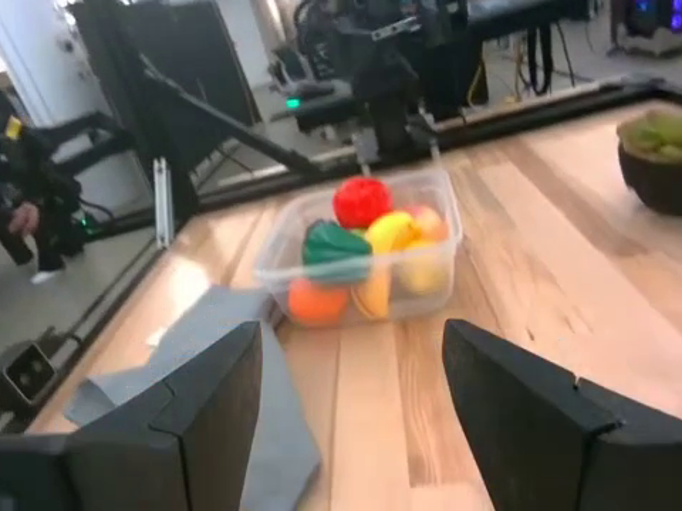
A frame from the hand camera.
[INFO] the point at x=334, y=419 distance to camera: 11.9 in
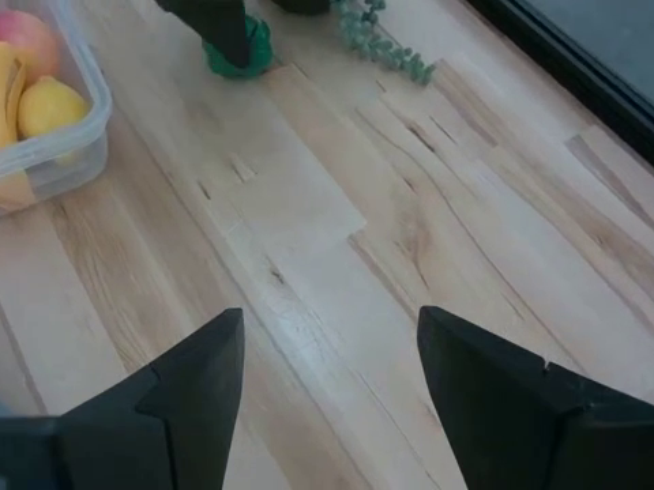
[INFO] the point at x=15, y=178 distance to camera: 9.2 in
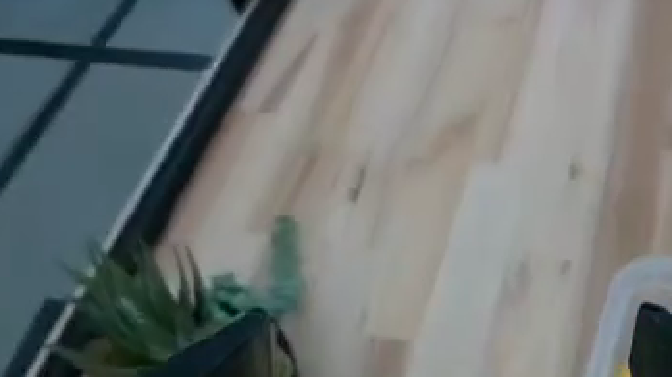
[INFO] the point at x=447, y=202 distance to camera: 17.5 in
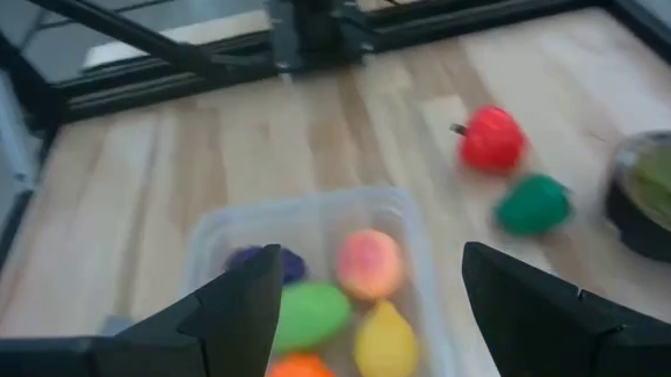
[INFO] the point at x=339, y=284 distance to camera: 12.2 in
